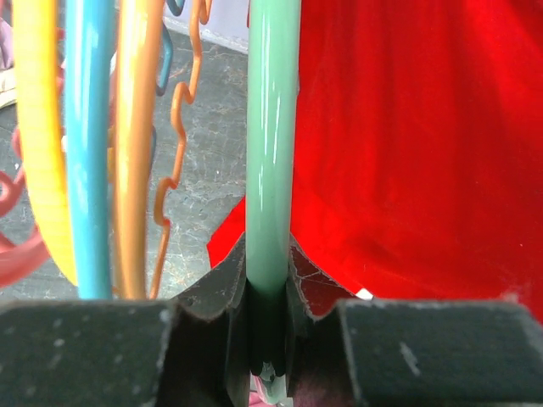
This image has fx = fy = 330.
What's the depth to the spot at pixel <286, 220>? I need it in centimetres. About 9.7 centimetres.
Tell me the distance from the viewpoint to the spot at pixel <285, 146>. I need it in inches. It's about 3.6 inches away.
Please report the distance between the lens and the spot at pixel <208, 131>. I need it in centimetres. It's 55.7 centimetres away.
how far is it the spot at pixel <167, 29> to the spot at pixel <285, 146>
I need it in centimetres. About 62.8 centimetres, straight-line.
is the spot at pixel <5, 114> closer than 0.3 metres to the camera No.
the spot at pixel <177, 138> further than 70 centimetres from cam No.
